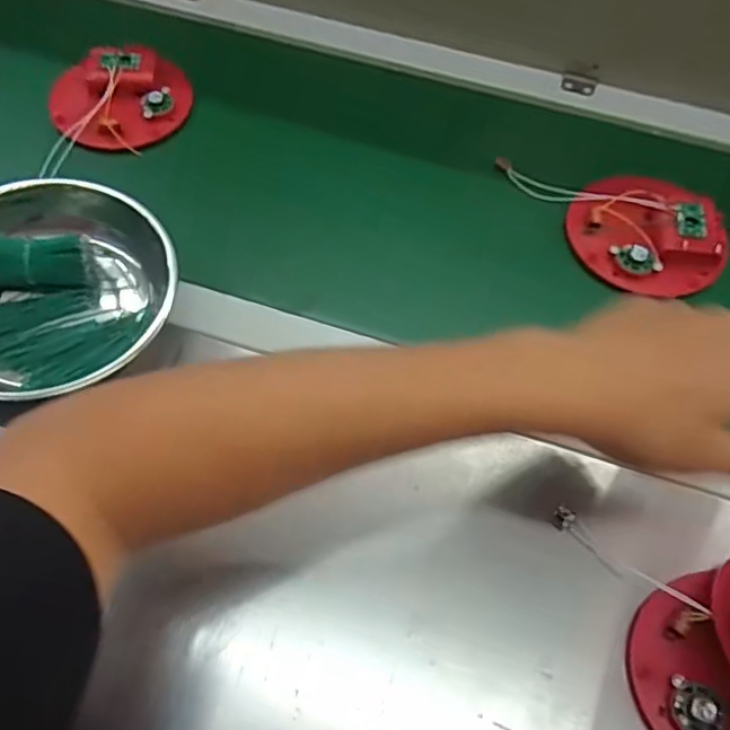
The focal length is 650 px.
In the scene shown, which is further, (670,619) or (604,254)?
(604,254)

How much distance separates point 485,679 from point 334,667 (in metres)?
0.13

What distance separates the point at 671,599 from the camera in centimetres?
38.6

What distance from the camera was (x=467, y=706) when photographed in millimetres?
537

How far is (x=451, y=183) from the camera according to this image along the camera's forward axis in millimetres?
615

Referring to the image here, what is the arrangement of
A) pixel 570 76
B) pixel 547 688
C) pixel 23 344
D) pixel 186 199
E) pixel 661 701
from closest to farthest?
pixel 661 701
pixel 23 344
pixel 547 688
pixel 186 199
pixel 570 76

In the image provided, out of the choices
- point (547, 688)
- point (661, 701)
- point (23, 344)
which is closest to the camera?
point (661, 701)

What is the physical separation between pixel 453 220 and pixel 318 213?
12.0 centimetres

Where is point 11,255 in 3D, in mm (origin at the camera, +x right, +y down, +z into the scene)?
(-253, -77, 464)

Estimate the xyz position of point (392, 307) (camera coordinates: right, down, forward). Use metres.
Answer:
(0.023, -0.050, 0.621)

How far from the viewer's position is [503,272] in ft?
1.99

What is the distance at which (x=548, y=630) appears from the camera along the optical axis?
529mm

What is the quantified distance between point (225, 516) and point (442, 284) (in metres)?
0.37

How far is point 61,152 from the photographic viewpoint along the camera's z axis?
557mm

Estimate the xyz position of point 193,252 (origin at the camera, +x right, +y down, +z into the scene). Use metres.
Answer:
(-0.151, -0.096, 0.580)

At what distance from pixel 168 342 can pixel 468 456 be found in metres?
0.21

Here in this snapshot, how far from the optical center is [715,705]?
1.145 feet

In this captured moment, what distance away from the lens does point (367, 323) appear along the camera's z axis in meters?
0.62

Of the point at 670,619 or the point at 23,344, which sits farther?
the point at 23,344

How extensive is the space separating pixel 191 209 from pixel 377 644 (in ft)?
1.38

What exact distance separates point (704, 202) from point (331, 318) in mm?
313

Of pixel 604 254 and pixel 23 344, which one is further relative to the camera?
pixel 604 254

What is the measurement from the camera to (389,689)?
0.56m
